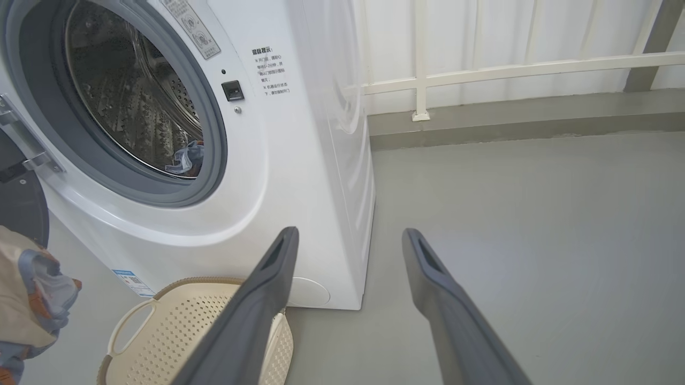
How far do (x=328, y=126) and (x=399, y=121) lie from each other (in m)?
0.795

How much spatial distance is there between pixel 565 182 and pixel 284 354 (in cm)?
84.4

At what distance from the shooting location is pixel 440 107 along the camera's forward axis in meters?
1.112

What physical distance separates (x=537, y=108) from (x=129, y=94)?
49.91 inches

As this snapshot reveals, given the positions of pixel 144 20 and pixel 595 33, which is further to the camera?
pixel 595 33

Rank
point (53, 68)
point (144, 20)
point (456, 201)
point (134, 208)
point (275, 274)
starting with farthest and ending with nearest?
point (456, 201)
point (134, 208)
point (53, 68)
point (144, 20)
point (275, 274)

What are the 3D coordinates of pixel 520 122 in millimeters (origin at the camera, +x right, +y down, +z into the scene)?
(637, -252, 923)

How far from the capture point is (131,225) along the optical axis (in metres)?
0.474

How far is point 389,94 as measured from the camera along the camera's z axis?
1.060 m

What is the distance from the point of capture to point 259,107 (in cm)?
28.8

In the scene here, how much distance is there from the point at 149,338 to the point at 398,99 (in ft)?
3.461

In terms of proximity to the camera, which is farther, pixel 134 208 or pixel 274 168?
pixel 134 208

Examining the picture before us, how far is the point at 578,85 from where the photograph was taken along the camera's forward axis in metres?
0.986

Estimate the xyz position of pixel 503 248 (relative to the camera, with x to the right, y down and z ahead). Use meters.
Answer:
(0.363, 0.127, 0.588)

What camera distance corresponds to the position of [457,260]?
22.97 inches

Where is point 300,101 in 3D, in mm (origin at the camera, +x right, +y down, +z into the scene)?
(-45, -97, 277)

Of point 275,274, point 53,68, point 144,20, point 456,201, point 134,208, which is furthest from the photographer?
point 456,201

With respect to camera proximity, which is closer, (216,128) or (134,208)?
(216,128)

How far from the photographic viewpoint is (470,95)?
1.069 m

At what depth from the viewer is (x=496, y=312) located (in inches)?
18.58

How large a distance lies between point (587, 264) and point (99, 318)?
1129mm

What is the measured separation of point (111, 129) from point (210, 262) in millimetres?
303

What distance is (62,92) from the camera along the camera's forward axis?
1.240 ft
